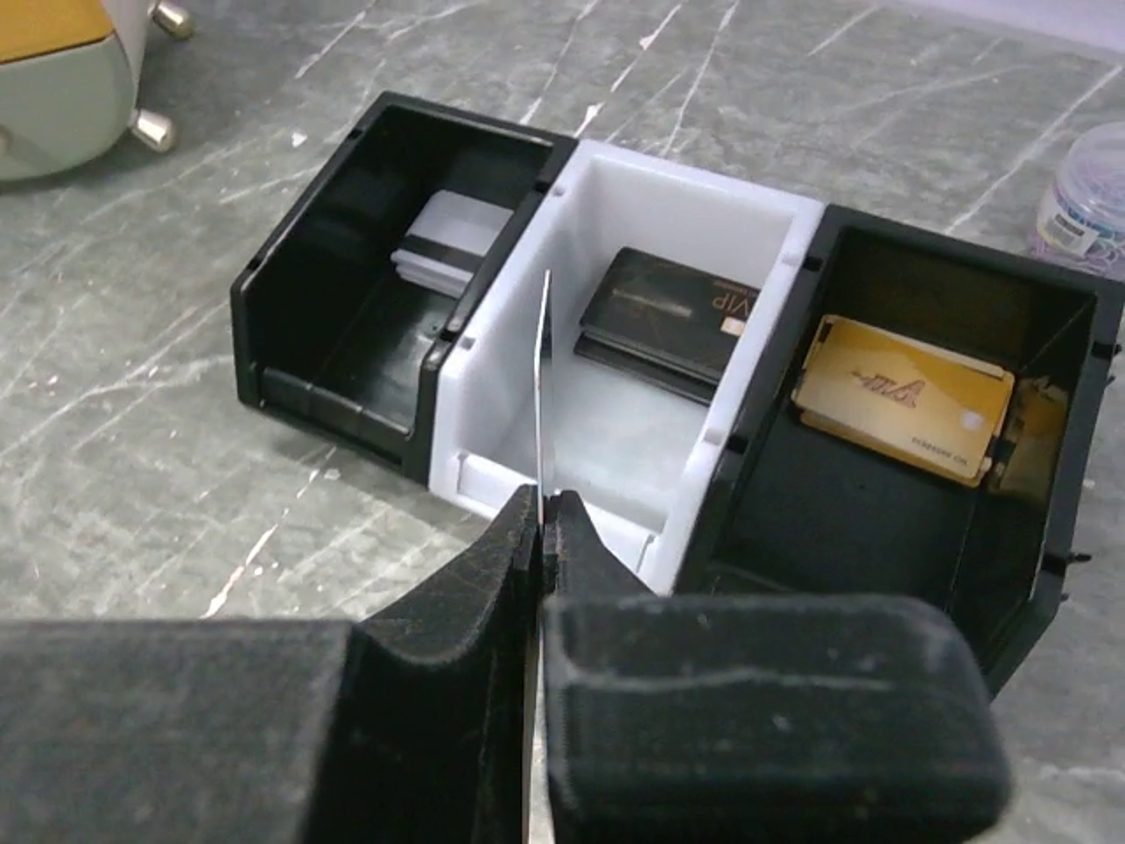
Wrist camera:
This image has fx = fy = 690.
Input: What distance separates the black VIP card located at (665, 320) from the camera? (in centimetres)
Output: 36.1
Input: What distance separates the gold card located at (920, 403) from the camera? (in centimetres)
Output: 32.6
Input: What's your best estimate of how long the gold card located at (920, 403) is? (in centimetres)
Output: 9.1
